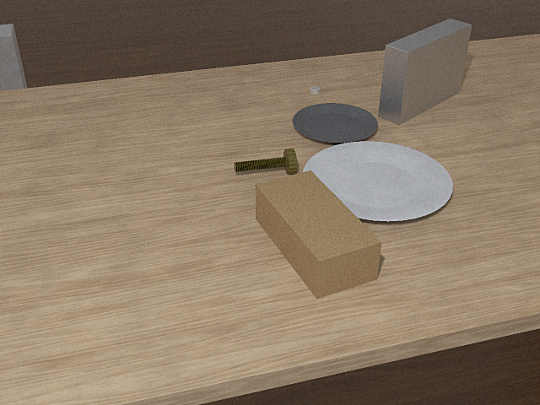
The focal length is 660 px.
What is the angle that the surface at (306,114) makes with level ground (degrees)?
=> 28
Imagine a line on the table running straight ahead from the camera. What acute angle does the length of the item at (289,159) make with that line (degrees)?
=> 77
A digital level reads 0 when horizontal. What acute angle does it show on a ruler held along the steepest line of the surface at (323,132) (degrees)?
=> 0
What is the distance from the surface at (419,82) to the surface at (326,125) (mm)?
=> 176
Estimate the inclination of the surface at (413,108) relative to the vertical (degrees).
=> 0
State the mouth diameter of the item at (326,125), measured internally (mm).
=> 140
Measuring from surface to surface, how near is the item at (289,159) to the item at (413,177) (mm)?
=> 9
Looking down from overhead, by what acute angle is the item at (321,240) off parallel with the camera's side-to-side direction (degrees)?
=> 65
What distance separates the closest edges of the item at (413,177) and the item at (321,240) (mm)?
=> 4
